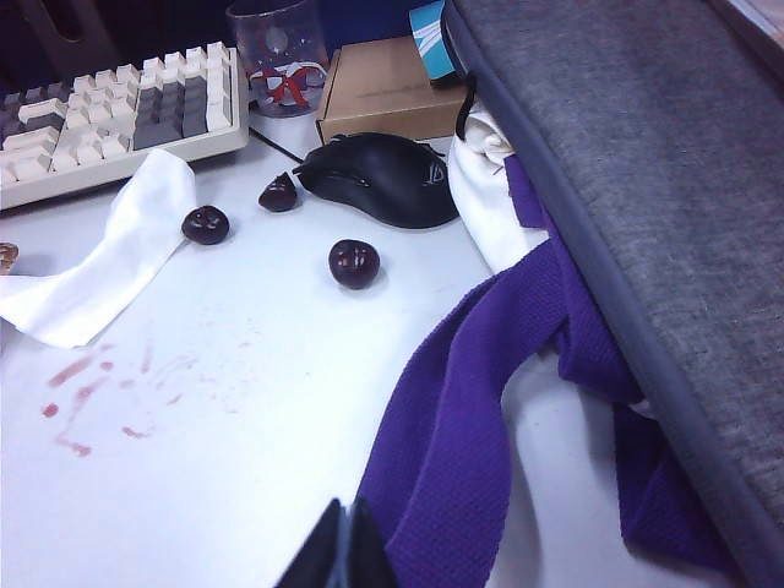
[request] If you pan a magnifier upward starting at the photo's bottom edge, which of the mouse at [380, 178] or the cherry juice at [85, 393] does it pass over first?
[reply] the cherry juice
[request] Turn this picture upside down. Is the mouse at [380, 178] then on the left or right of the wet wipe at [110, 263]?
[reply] left
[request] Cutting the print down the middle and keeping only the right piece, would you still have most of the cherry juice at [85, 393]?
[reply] no
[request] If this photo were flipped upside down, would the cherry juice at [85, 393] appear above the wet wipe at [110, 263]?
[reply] yes
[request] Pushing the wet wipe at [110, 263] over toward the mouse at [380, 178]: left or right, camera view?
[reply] right
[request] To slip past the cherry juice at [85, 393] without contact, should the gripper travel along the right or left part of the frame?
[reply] right
